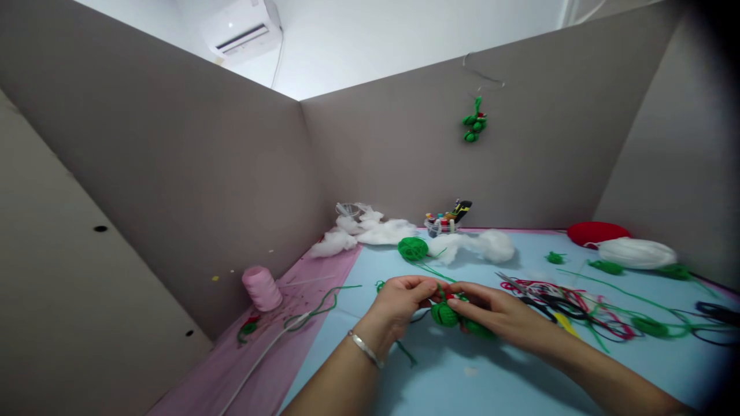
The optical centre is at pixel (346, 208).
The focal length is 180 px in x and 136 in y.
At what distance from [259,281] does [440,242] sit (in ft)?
1.348

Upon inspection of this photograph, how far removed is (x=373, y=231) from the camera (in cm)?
58.3

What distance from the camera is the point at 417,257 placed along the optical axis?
435 mm

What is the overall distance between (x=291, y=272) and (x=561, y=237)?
0.742m

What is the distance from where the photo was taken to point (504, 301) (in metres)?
0.214

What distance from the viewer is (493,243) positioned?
0.403 meters

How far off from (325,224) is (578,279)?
62.3 centimetres

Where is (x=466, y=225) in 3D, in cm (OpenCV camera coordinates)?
(42.5, 8.1, 64.5)

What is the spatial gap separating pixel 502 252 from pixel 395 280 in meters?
0.286

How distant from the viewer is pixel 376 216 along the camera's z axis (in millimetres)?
642

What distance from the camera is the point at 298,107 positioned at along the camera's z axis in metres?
0.581

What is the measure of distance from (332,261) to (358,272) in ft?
0.293

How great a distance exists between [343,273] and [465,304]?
27.2cm

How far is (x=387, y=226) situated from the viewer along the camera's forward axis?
1.922 ft

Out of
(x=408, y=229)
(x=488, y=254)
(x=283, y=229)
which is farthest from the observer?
(x=283, y=229)

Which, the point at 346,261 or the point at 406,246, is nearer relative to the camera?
the point at 406,246

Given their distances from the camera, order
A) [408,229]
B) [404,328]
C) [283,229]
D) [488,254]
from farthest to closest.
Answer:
[283,229] → [408,229] → [488,254] → [404,328]

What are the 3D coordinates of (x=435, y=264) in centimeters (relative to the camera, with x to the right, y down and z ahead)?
(21.6, 18.3, 43.9)

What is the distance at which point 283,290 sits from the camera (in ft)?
1.353

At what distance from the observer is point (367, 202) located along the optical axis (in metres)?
0.663

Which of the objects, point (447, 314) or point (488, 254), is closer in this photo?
point (447, 314)

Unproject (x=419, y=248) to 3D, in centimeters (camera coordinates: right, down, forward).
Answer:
(17.7, 13.0, 44.2)

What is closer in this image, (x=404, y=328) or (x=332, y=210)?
(x=404, y=328)
